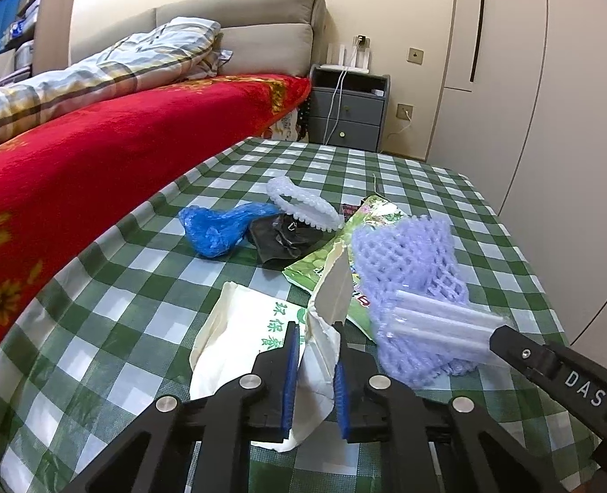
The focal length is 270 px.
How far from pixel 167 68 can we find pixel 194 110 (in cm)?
51.7

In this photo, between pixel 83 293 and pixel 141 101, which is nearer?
pixel 83 293

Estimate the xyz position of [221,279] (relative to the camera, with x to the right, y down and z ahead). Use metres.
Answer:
(-0.066, 0.026, 0.215)

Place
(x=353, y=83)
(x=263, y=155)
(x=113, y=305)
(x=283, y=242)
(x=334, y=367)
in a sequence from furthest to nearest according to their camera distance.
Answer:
(x=353, y=83) → (x=263, y=155) → (x=283, y=242) → (x=113, y=305) → (x=334, y=367)

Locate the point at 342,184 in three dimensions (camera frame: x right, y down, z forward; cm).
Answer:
(5.6, -9.1, 38.8)

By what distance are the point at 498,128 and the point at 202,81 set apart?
92.1 cm

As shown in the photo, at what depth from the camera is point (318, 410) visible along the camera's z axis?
0.336 ft

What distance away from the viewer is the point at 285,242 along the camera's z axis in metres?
0.239

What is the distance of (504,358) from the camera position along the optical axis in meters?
0.118

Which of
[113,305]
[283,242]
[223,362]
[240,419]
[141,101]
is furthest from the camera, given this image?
[141,101]

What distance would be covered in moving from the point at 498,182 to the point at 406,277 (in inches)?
27.65

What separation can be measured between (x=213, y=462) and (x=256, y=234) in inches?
8.21

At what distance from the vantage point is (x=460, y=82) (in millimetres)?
912

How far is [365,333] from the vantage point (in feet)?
0.584

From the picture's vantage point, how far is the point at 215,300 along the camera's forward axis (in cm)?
19.6

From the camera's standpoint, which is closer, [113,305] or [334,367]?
[334,367]

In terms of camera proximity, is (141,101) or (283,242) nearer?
(283,242)

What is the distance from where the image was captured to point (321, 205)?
242mm

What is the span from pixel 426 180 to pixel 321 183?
0.205 metres

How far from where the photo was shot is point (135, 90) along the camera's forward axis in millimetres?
560

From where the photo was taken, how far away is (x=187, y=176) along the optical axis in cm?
35.5

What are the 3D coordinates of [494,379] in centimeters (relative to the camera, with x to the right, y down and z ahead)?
(13.7, 9.4, 14.4)

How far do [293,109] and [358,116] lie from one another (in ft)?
1.103
